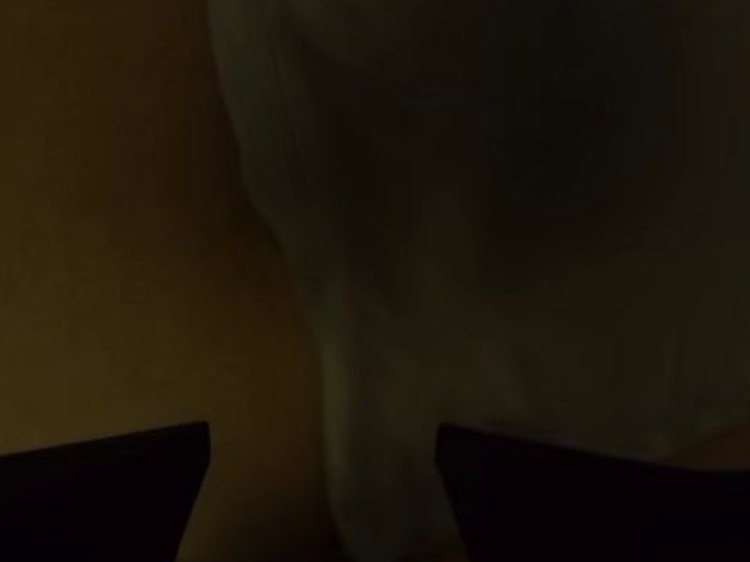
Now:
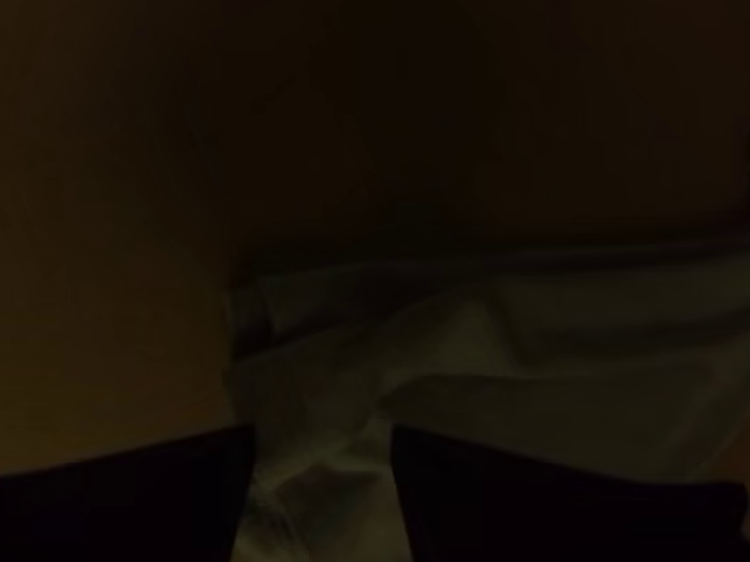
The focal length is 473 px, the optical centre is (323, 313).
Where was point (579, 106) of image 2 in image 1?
out of view
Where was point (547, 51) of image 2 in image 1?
out of view
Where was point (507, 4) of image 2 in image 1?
out of view
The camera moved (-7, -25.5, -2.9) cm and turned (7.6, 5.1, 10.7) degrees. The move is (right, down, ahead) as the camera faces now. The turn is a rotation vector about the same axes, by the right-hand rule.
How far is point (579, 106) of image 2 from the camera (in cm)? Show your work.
In image 1: out of view, so can't triangulate
Depth by eye ≈ 21.4 cm
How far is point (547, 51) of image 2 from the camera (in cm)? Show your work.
In image 1: out of view, so can't triangulate
Depth by eye ≈ 21.1 cm
